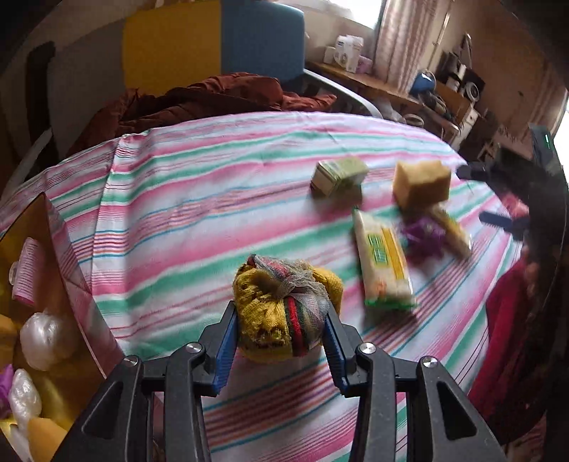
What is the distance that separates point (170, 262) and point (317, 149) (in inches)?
9.95

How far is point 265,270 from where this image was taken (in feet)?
0.366

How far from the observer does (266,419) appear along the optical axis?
108mm

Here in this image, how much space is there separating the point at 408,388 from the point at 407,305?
0.377 ft

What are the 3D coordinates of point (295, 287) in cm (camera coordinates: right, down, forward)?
(0.8, 2.0, 10.8)

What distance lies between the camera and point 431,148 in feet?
1.437

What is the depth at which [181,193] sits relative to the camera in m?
0.208

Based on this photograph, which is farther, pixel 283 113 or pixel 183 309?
pixel 283 113

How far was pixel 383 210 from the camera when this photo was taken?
0.244 meters

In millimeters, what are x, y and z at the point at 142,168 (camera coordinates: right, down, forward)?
(-177, -102, 230)

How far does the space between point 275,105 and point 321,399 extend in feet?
1.833

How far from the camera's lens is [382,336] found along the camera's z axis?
0.502ft

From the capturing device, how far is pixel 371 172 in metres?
0.289

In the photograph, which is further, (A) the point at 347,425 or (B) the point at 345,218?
(B) the point at 345,218

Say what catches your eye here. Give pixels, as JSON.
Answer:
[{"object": "yellow container", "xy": [53, 295]}, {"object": "pink hair roller", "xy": [25, 272]}]

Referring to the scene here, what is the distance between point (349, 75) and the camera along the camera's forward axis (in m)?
0.773

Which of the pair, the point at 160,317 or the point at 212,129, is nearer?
the point at 160,317

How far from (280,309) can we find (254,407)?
0.076 m
